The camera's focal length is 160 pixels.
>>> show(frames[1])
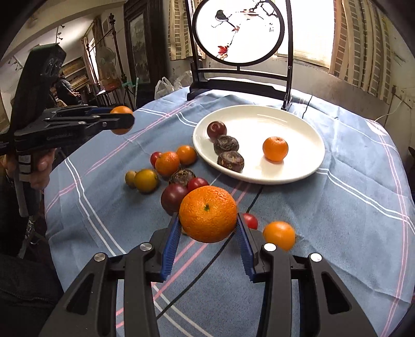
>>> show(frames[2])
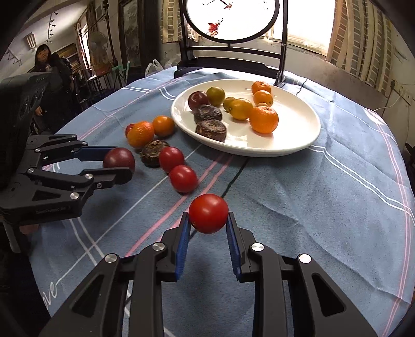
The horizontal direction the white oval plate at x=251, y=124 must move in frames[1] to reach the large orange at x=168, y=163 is left.
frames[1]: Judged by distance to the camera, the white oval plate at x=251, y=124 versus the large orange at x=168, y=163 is farther.
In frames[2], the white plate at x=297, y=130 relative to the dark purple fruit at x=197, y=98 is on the right.
